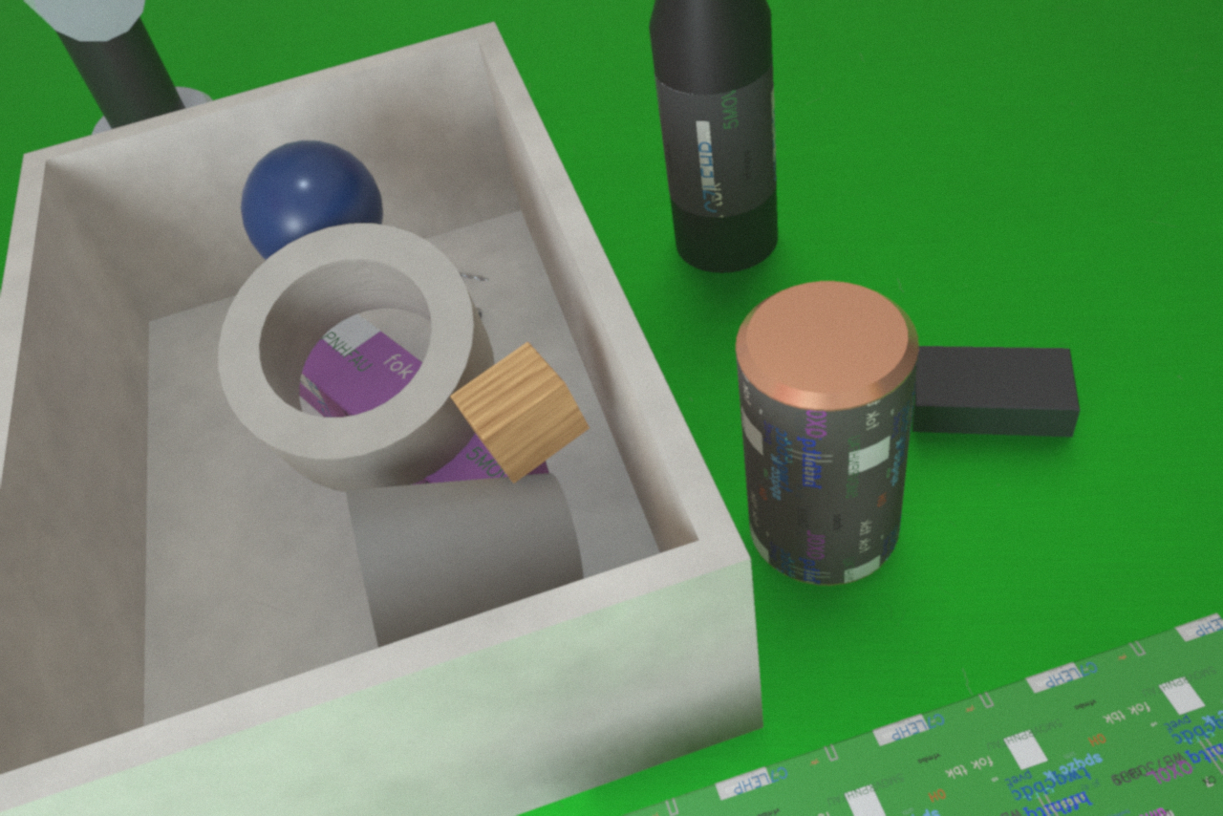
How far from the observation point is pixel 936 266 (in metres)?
0.580

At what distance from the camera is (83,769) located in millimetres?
314

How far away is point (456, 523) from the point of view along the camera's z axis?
405 millimetres

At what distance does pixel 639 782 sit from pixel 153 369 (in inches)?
14.91

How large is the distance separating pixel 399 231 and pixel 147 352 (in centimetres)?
23.4

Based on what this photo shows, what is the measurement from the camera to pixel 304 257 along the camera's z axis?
473 millimetres

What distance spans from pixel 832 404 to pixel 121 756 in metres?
0.252

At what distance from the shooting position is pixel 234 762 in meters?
0.327

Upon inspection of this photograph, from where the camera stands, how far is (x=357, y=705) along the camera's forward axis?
12.76 inches

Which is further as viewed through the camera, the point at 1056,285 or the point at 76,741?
the point at 1056,285

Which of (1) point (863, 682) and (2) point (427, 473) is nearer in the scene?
(1) point (863, 682)

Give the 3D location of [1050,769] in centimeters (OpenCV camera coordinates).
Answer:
(14.0, 11.5, 33.8)

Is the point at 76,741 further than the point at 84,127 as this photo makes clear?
No

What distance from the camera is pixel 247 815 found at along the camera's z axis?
1.151 feet

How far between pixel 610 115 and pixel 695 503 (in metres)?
0.443

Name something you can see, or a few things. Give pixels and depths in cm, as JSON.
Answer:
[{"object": "box", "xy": [996, 391], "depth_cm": 48.9}, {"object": "block", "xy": [521, 411], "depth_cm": 40.6}]

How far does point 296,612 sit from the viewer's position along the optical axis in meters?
0.483

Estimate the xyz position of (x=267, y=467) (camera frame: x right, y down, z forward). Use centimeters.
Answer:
(-17.8, 3.1, 54.6)
